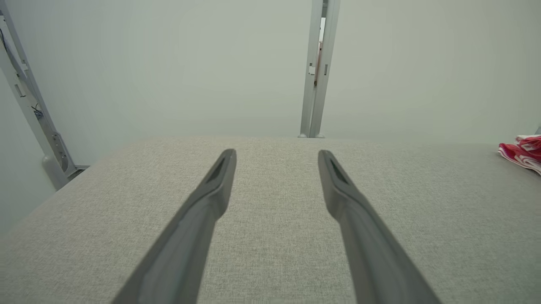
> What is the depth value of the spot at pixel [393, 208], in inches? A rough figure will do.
11 in
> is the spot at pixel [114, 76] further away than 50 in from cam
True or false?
false
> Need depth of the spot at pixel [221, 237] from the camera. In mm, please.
240 mm
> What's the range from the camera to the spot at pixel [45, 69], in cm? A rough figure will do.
70 cm
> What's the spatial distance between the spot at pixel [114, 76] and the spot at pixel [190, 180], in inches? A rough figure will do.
25 in
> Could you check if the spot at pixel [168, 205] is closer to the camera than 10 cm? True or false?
false
